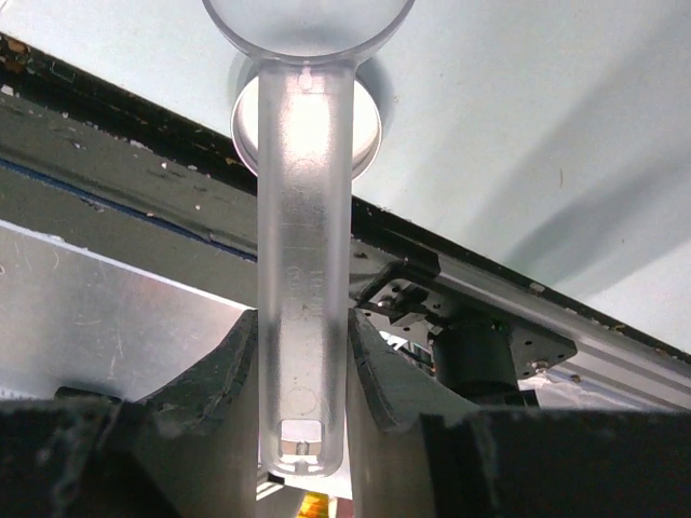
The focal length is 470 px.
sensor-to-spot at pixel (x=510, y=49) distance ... 239 millimeters
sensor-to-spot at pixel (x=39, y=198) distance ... 307 millimeters
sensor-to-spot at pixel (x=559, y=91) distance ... 256 millimeters
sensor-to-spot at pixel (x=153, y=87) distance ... 253 millimeters
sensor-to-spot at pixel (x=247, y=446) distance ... 90 millimeters
